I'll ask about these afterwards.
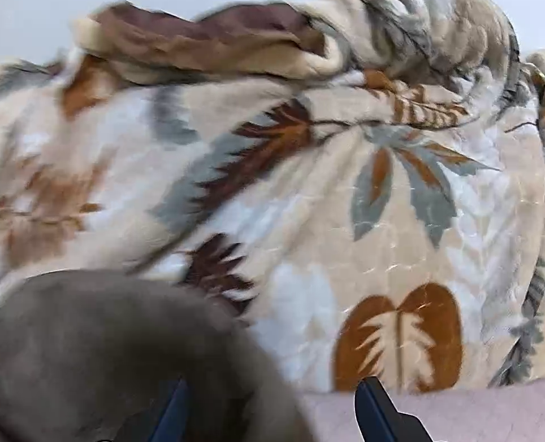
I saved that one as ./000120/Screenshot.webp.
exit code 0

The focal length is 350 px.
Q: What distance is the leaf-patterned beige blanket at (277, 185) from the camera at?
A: 10.1 inches.
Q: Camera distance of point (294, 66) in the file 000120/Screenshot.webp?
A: 10.9 inches.
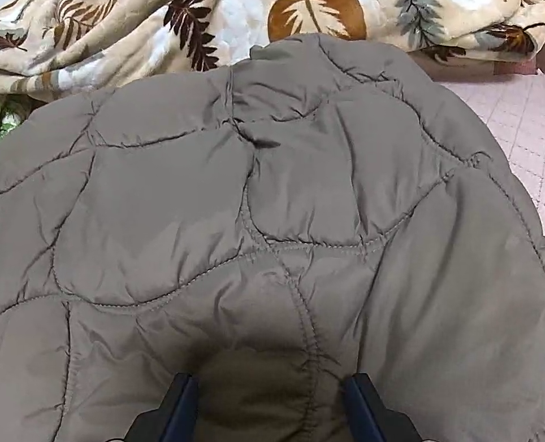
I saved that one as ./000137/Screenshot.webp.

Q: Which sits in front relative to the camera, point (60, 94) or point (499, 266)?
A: Point (499, 266).
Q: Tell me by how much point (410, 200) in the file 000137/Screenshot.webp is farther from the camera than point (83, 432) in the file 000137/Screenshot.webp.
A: 1.7 inches.
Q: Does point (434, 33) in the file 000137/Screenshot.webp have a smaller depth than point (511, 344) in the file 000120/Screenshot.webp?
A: No.
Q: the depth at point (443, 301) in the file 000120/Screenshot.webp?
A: 9.8 inches.
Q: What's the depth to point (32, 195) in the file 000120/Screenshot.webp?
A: 9.3 inches.
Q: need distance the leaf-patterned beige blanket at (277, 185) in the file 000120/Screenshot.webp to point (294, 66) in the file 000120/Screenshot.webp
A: 4.3 inches.
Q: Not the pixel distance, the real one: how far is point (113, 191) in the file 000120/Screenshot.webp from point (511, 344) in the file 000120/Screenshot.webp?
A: 14.2 inches.
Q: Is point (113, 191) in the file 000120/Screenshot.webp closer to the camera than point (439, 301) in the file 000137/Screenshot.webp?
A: No.
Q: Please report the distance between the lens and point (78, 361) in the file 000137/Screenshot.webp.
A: 4.3 inches.
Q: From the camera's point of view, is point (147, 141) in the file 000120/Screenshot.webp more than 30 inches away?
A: No.
